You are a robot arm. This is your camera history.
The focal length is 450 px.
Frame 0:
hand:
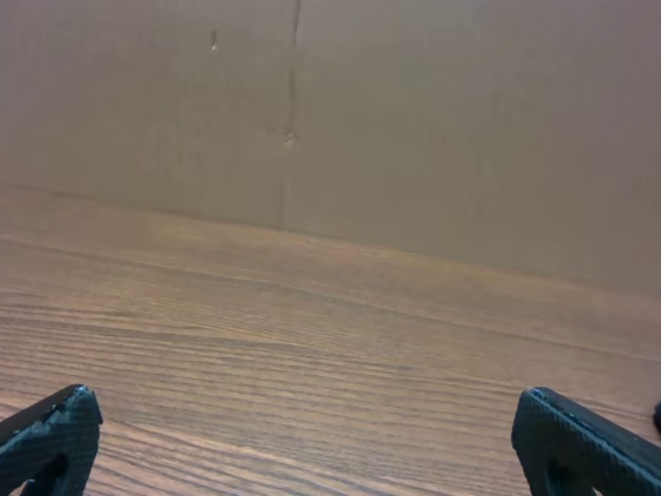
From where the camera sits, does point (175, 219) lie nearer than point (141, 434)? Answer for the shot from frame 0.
no

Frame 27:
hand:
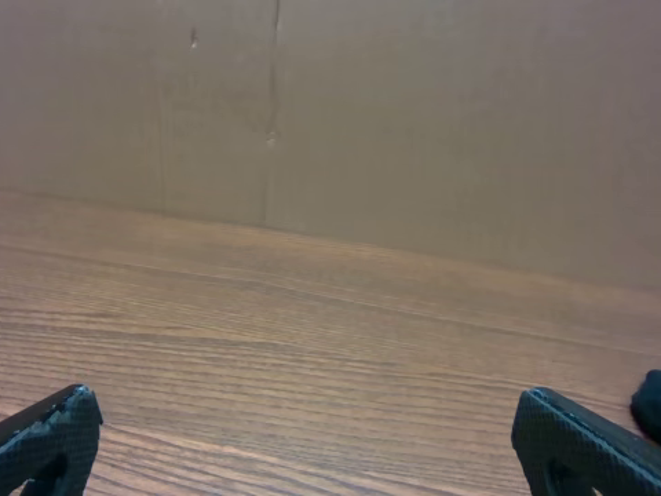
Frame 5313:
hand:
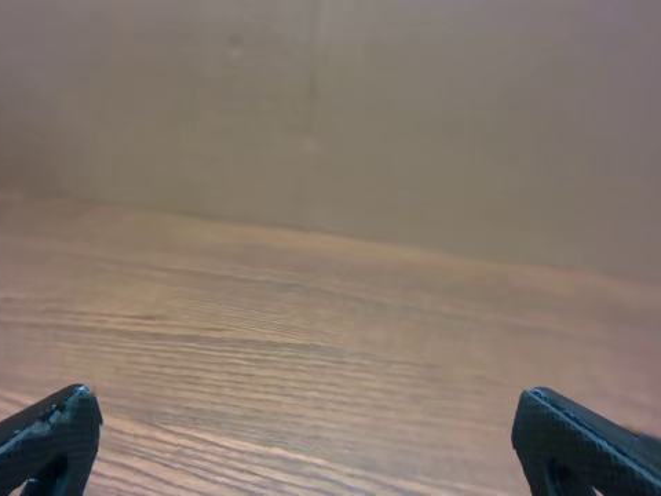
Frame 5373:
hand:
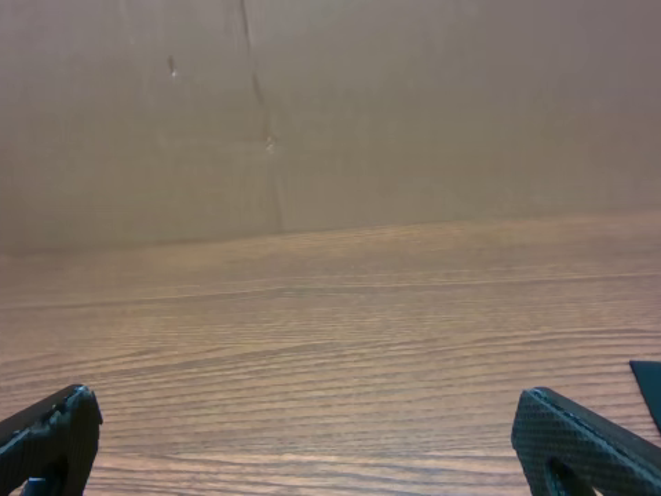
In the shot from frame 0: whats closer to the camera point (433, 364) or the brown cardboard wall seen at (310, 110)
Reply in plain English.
It looks like point (433, 364) is nearer.

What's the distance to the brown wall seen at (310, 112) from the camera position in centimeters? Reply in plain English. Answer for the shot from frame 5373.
It's 56.1 cm away.

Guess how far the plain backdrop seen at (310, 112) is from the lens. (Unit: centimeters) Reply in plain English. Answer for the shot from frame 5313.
Maybe 56.8 cm.

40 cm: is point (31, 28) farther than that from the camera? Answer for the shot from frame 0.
yes

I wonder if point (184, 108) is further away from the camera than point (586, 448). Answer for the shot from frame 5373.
yes

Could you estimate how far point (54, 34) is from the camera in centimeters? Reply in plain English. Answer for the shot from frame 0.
Maybe 54.6 cm.

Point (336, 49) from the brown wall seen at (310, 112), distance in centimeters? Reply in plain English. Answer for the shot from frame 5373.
It's about 7.9 cm.

